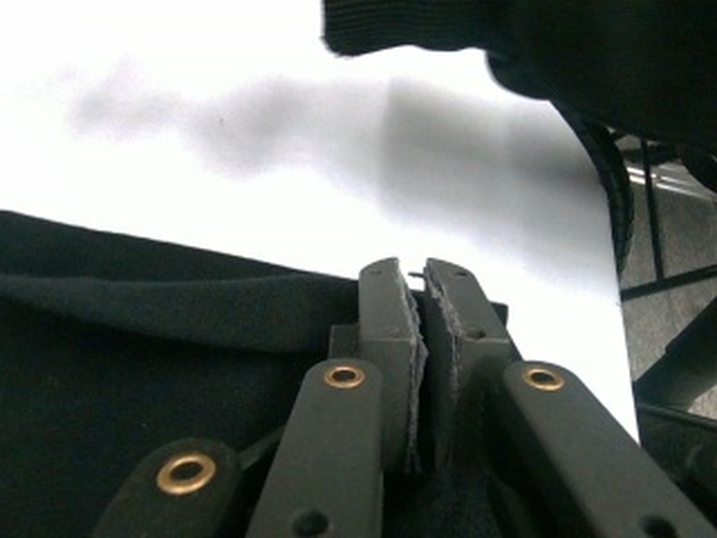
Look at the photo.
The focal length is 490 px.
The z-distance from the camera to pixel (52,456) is 12.8 cm.
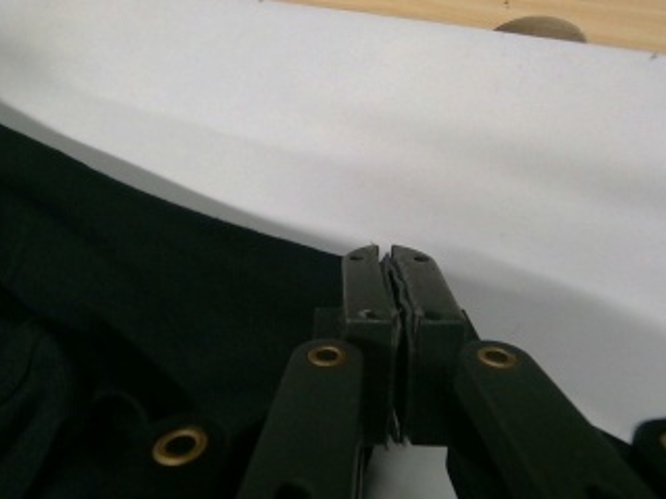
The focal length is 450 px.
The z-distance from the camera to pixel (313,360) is 7.2 cm.
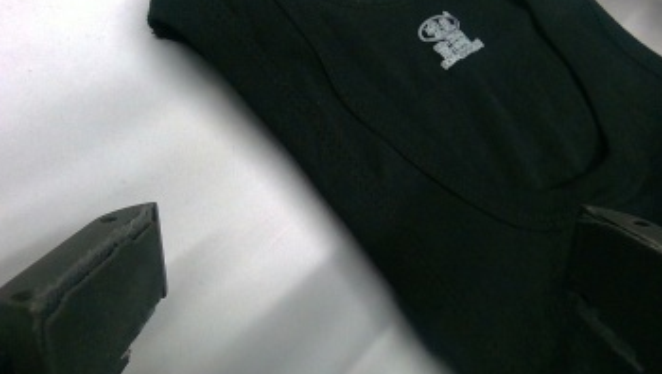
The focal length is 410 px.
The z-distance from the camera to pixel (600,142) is 18.2 cm.
